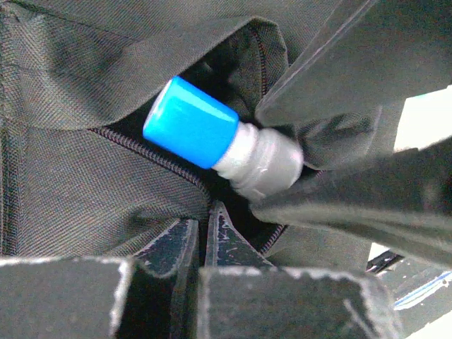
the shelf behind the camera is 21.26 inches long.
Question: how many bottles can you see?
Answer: one

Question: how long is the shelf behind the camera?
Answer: 21.26 inches

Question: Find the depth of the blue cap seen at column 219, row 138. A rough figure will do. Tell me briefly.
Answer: It's about 122 mm away.

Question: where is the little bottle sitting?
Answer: in an unzipped bag pocket

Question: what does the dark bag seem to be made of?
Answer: woven fabric

